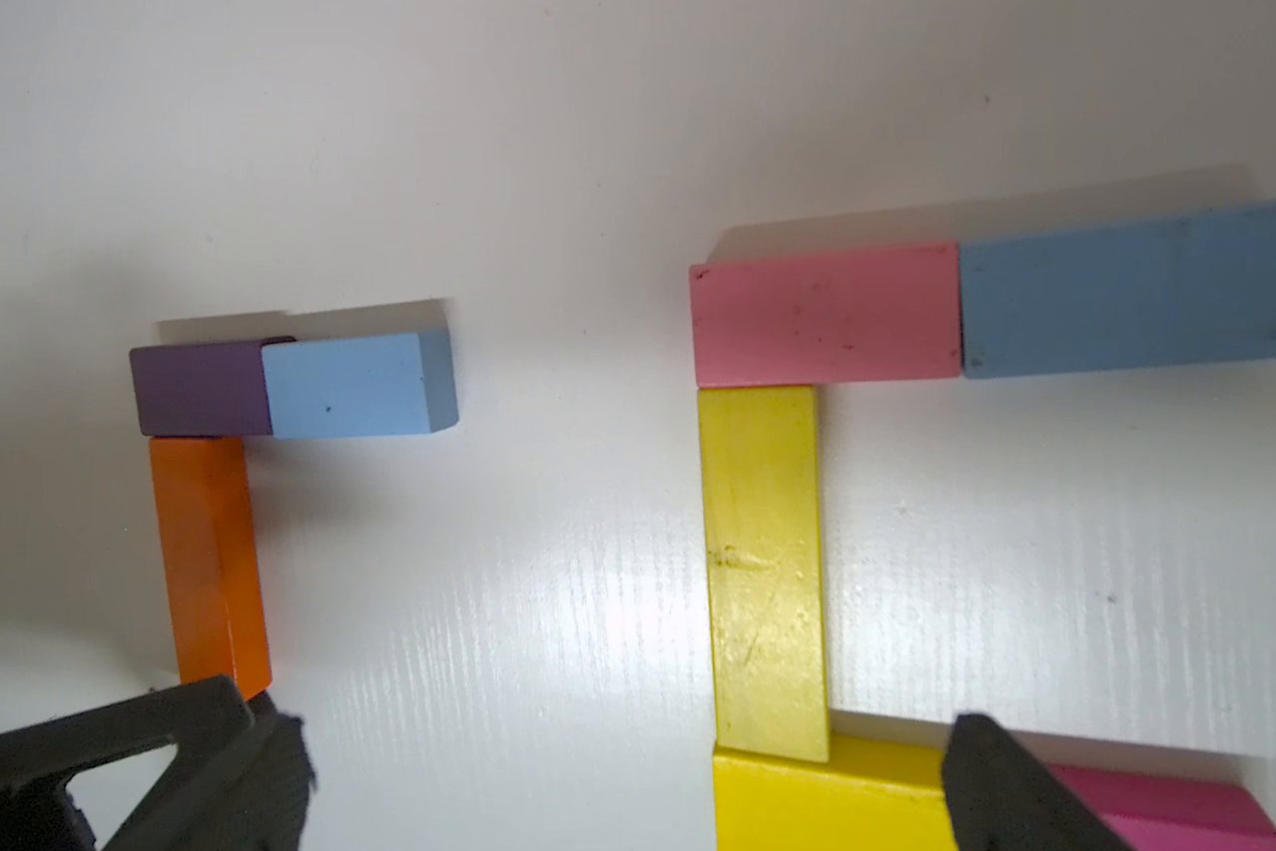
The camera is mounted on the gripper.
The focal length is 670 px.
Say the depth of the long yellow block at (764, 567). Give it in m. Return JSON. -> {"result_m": 0.168}
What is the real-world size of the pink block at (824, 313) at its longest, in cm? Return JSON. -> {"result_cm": 6.0}
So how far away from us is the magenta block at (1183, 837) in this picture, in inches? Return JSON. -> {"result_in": 5.8}
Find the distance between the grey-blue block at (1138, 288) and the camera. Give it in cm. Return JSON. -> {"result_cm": 13.6}
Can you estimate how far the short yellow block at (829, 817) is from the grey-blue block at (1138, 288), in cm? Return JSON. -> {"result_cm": 13.5}
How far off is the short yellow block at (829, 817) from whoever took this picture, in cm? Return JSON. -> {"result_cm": 17.0}
